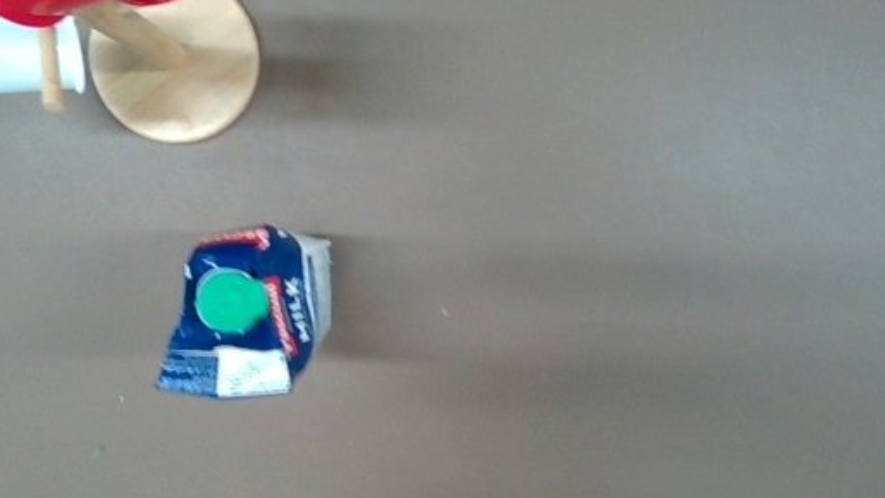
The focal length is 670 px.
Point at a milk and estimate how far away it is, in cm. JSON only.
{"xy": [248, 336], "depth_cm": 34.1}
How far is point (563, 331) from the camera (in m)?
0.543
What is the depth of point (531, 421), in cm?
55.5
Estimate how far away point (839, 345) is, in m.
0.548
